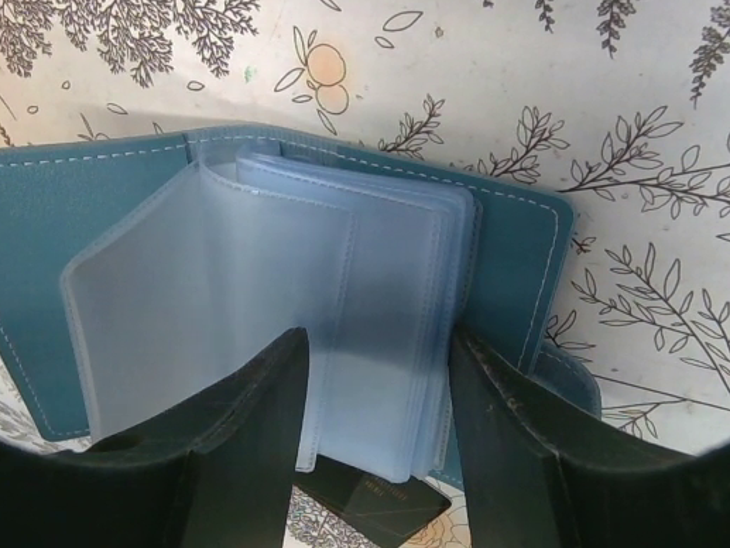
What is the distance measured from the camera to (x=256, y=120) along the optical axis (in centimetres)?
14.6

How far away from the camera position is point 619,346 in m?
0.134

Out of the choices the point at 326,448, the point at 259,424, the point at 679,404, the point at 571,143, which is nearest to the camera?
the point at 259,424

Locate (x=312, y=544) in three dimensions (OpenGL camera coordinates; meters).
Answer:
(-0.024, -0.122, -0.251)

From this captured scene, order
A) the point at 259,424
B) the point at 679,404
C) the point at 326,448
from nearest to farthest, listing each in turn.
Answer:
1. the point at 259,424
2. the point at 679,404
3. the point at 326,448

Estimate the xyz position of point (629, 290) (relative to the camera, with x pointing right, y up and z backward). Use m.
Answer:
(0.061, -0.004, -0.125)

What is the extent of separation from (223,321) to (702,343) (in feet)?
0.397

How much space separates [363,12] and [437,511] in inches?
6.50

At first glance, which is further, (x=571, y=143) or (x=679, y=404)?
(x=679, y=404)

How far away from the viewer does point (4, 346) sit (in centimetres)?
15.0

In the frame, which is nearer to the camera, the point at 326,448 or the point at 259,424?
the point at 259,424

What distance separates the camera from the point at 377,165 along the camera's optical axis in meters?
0.132

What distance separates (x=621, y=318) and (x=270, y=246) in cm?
8.7

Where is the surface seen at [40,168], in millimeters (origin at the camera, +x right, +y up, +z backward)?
(-74, 24, -127)

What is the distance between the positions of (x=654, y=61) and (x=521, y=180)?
3.5 centimetres

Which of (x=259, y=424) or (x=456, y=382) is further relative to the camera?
(x=456, y=382)

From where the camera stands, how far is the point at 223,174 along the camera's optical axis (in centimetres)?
13.6

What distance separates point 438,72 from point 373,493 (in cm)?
15.6

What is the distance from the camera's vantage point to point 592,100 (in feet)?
0.356

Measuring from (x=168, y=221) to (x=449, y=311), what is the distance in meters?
0.071

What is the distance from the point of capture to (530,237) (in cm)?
12.4

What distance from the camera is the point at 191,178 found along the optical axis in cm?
13.5

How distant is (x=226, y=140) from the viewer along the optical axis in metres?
0.138
